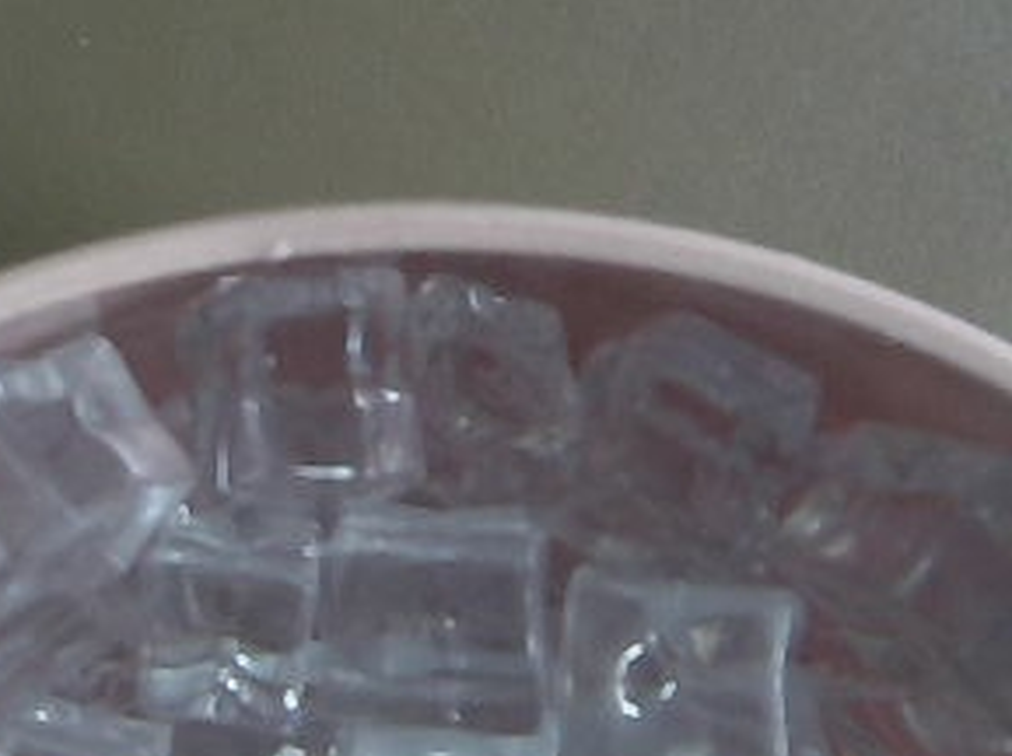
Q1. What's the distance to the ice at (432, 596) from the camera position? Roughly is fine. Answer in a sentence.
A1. The z-distance from the camera to the ice at (432, 596) is 0.18 m.

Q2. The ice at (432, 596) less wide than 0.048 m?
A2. yes

